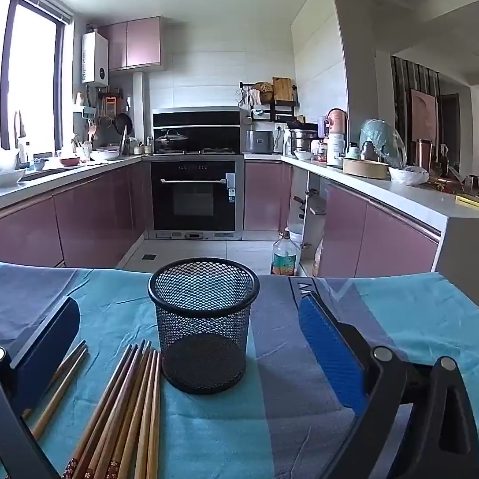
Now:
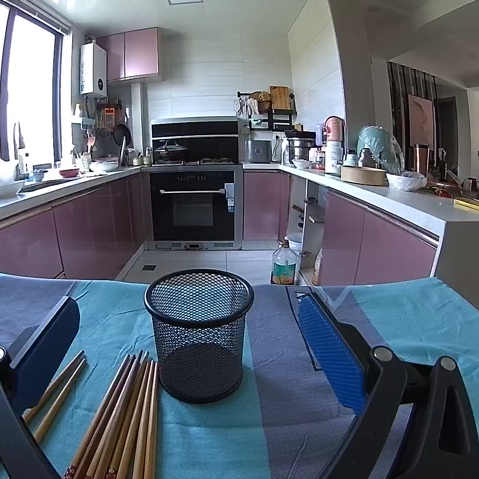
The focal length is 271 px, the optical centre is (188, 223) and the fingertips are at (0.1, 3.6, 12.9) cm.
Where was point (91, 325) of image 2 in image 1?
[92, 314]
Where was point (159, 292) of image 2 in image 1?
[163, 281]
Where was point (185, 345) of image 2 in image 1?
[189, 335]
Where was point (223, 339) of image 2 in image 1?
[228, 329]
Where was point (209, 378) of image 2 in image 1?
[212, 368]
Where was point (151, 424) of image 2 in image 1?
[153, 415]
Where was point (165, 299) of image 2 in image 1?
[169, 288]
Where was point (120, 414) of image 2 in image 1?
[122, 406]
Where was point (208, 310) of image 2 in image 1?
[211, 299]
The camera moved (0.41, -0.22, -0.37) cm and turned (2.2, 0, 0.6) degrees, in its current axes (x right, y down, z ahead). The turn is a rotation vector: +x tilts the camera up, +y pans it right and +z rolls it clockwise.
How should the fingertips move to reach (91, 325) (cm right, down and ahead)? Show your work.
Same point in image 1: (92, 314)
Lens distortion: too large to triangulate
Depth by eye ≈ 31.1 cm
Right of the camera ≈ -12.2 cm
Down from the camera ≈ 13.0 cm
From the fingertips = (right, down, depth) - fingertips = (-12.2, 13.0, 31.1) - (0.1, 3.6, 12.9) = (-12.3, 9.4, 18.2) cm
Would closing now pinch that exact spot? no
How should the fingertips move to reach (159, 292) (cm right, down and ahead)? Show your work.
Same point in image 1: (163, 281)
Lens distortion: small
With the camera's turn undone = (163, 281) rotated by (-2.2, 0, -0.6) degrees = (163, 292)
Shift in x = 163 - 159 = 4 px, too small to triangulate
Depth by eye ≈ 23.5 cm
Right of the camera = (x - centre x) × depth / focal length = (159 - 188) × 23.5 / 271 = -2.5 cm
Down from the camera = (y - centre y) × depth / focal length = (292 - 223) × 23.5 / 271 = 6.0 cm
From the fingertips = (right, down, depth) - fingertips = (-2.5, 6.0, 23.5) - (0.1, 3.6, 12.9) = (-2.6, 2.4, 10.6) cm
Would closing now pinch that exact spot? no
